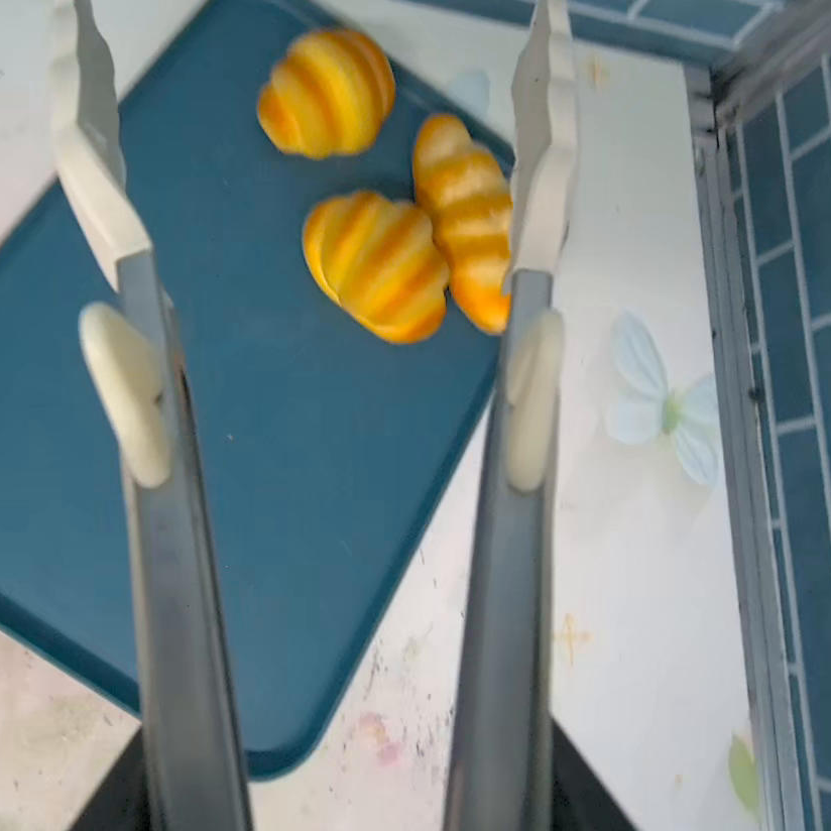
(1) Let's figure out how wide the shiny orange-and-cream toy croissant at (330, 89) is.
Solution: about 6.9 centimetres
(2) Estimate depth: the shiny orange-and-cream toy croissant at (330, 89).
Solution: about 39.4 centimetres
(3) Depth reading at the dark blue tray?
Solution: about 39.1 centimetres
